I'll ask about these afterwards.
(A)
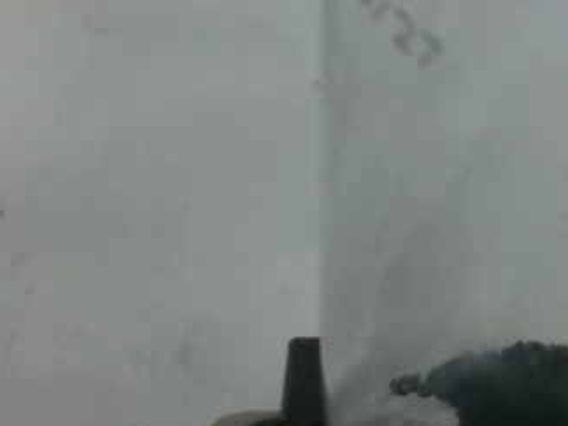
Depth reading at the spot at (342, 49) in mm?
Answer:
295
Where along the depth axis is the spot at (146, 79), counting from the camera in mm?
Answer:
290
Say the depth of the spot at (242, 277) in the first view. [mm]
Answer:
258
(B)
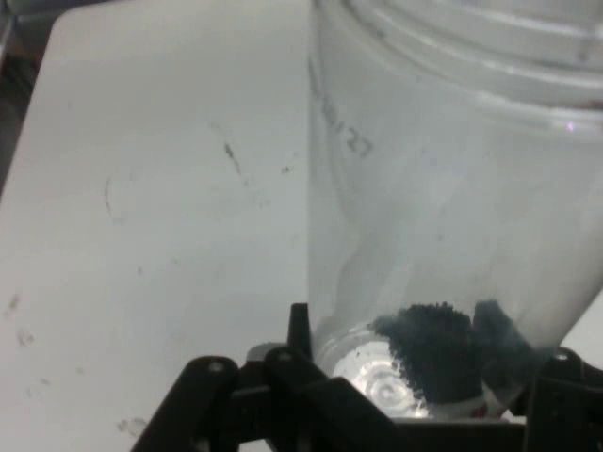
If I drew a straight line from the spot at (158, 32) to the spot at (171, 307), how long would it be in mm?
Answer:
348
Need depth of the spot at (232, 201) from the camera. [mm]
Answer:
487
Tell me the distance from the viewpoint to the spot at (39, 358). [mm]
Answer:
427
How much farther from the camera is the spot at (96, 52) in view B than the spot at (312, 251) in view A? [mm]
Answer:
372
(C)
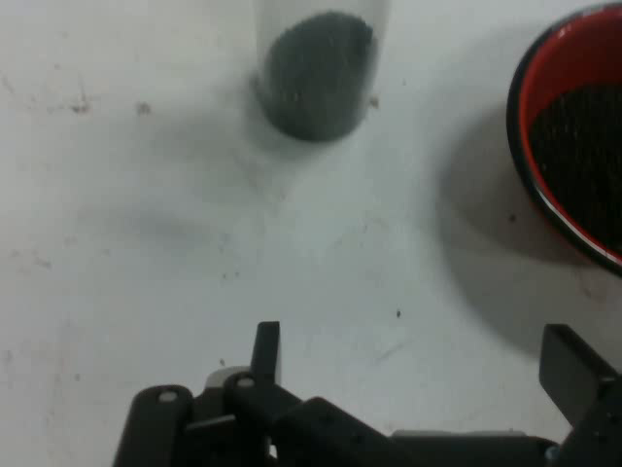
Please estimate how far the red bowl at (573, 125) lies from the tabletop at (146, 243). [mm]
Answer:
235
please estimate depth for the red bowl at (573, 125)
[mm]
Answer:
317
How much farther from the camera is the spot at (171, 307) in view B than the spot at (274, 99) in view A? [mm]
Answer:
149
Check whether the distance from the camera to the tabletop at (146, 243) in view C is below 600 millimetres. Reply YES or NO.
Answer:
YES
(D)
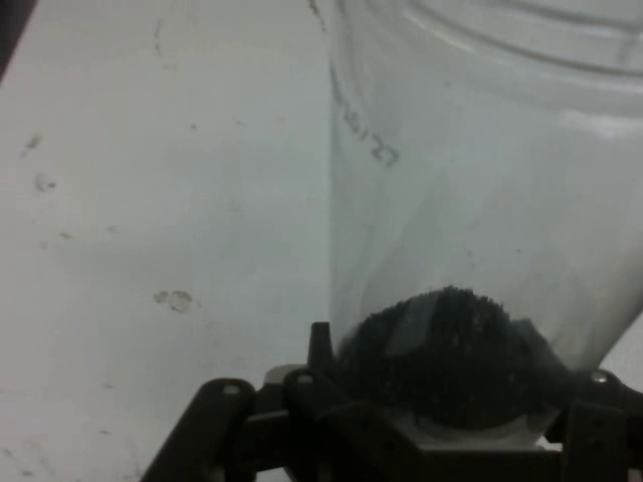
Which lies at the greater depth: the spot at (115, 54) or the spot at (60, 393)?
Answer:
spot at (115, 54)
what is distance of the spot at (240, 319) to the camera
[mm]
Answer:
323
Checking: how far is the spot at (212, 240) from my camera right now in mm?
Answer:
350
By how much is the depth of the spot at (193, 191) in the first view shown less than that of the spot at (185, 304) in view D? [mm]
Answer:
58
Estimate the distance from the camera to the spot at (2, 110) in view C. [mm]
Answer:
331
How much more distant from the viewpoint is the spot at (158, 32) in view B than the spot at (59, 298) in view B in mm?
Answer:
184
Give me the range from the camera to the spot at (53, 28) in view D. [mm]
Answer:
455
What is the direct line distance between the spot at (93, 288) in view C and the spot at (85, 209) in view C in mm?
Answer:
44
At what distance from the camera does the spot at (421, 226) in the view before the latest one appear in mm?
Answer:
318
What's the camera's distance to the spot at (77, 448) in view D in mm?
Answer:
293
